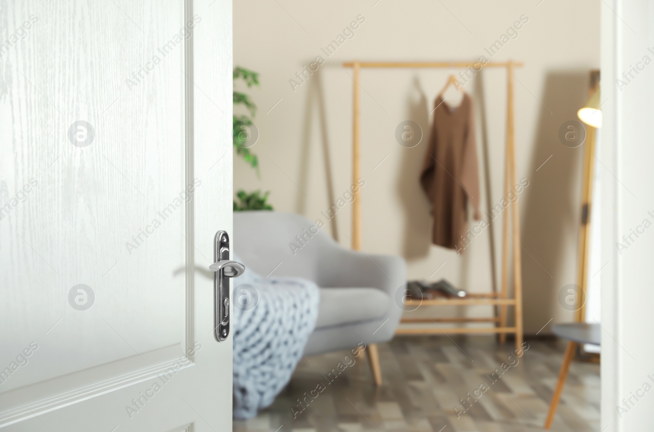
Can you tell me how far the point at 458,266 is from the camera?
3.21 metres

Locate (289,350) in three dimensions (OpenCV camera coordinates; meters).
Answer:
(-0.14, 0.51, 1.94)

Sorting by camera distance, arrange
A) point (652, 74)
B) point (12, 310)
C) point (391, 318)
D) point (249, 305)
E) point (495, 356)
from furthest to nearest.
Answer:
1. point (495, 356)
2. point (391, 318)
3. point (249, 305)
4. point (652, 74)
5. point (12, 310)

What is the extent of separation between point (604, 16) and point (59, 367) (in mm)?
1073

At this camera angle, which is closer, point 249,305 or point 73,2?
point 73,2

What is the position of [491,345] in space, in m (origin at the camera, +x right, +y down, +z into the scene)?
(0.97, 0.77, 3.04)

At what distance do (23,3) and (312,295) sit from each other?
63.6 inches

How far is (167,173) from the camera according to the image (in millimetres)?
735

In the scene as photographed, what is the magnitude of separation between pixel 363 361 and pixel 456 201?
1038 millimetres

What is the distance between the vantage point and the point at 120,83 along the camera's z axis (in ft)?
2.16

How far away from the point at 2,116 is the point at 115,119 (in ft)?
0.47

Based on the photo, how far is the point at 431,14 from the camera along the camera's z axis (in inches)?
124

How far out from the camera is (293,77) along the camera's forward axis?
3201mm

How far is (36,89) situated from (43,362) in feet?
0.98

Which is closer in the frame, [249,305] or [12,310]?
[12,310]

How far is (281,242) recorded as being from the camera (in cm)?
265

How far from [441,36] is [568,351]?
206 centimetres

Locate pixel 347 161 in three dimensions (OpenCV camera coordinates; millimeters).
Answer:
(129, -340, 3223)

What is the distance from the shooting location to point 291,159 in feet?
10.6

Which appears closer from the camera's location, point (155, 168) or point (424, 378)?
point (155, 168)

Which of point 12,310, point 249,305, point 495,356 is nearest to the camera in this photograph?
point 12,310

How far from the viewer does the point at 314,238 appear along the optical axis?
8.91 feet

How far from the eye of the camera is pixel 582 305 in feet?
9.62
